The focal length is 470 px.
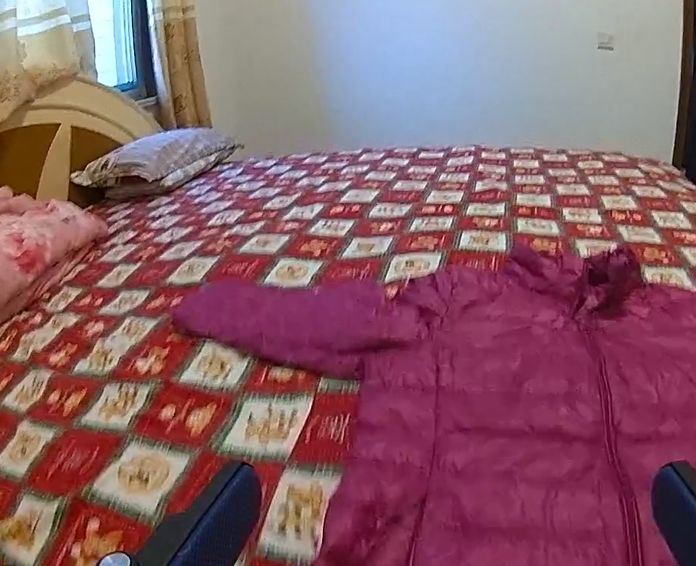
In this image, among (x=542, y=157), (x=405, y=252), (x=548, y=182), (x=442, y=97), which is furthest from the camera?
(x=442, y=97)

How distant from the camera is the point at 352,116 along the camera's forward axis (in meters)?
2.328

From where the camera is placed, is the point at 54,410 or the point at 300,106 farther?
the point at 300,106

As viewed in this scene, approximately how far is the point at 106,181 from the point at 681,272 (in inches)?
62.27

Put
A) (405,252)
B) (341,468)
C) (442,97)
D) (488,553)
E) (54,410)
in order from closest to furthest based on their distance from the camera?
(488,553)
(341,468)
(54,410)
(405,252)
(442,97)

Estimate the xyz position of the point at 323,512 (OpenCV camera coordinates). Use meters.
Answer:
(-0.024, 0.170, 0.325)

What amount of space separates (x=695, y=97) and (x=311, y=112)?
3.272m

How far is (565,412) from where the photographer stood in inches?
13.74

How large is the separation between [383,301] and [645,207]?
2.291 ft

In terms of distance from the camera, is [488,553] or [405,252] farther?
[405,252]

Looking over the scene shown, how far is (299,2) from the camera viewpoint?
6.882 feet

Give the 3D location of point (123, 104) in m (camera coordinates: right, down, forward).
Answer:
(-0.903, -0.691, 1.601)

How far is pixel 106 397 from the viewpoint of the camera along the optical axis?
0.485 m

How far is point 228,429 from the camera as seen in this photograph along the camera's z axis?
42.6 cm

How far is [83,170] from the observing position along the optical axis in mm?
1422

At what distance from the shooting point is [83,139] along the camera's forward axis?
1.414m

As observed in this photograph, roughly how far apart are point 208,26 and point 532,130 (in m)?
1.771

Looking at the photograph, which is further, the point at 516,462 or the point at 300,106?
the point at 300,106

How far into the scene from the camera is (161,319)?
64.7cm

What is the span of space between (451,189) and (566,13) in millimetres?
1618

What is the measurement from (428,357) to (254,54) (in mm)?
2287

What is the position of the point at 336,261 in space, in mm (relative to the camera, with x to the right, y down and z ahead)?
(-19, -33, 755)

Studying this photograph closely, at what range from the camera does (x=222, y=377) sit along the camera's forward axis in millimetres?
507
